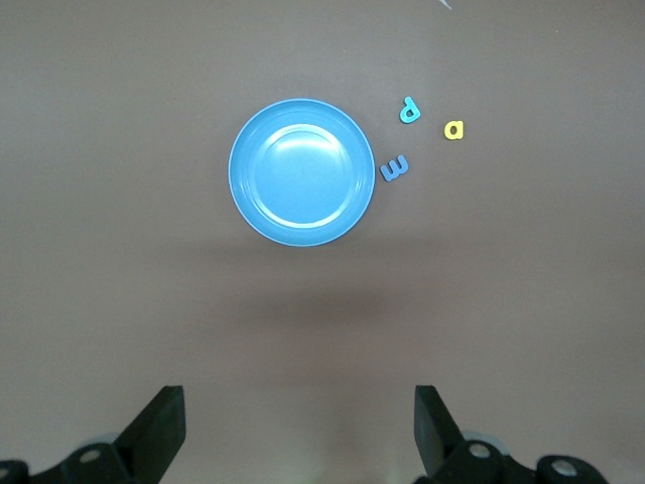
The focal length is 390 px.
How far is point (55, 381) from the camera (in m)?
0.619
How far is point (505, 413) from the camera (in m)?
0.630
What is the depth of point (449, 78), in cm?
52.5
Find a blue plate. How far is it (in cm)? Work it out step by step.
Pixel: (300, 163)
Opposite edges: (301, 99), (301, 246)
Size in pixels = 246 − 99 = 147 px
True size ≈ 19.7 cm
Distance from the camera = focal length × true size / size in pixels = 390 × 19.7 / 147 = 52.3 cm
